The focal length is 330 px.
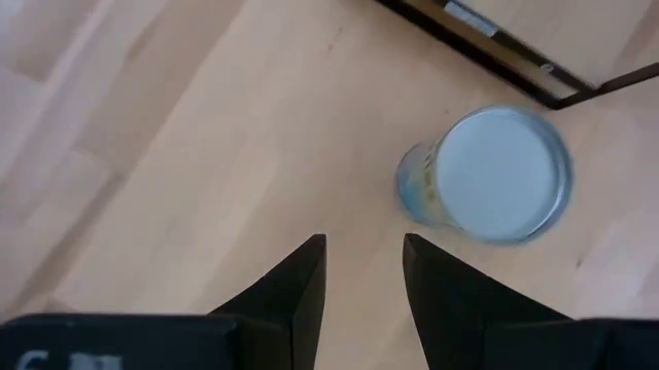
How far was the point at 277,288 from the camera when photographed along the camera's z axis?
6.8 centimetres

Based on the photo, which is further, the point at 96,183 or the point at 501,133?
the point at 96,183

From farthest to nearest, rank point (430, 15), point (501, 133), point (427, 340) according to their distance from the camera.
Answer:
point (430, 15) > point (501, 133) > point (427, 340)

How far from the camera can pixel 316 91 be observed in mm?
253

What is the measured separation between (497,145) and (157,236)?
0.238m

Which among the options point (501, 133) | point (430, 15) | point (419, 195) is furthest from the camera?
point (430, 15)

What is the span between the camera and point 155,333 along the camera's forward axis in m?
0.035

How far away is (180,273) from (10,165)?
15.2cm

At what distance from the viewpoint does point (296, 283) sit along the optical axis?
7.1 cm

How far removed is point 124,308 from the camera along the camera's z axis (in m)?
0.251

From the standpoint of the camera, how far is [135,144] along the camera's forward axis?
0.824 feet

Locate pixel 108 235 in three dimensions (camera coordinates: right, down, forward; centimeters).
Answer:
(-17.0, 3.6, 25.1)

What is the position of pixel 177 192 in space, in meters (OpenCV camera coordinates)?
(-0.117, 0.003, 0.251)

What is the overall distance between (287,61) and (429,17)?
0.368ft

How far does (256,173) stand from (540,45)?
0.690ft

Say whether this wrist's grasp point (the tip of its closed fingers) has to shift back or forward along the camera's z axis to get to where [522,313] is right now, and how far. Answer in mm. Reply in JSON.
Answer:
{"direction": "back", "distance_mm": 51}

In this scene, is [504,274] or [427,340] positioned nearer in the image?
[427,340]

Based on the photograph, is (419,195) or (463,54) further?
(463,54)

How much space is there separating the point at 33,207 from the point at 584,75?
40.0cm

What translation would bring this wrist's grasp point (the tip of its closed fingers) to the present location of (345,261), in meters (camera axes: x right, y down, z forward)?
(0.000, 0.036, 0.144)

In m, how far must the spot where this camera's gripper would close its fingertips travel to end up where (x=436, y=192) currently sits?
0.069

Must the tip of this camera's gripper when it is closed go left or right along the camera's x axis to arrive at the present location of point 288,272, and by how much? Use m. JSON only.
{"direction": "left", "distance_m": 0.020}

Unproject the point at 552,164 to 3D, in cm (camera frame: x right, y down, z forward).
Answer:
(10.4, -1.1, 15.6)

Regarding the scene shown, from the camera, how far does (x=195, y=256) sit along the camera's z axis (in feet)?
0.826

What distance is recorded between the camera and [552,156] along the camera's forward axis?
0.156 meters

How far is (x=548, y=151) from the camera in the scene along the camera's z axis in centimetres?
15.6

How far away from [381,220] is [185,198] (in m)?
0.149
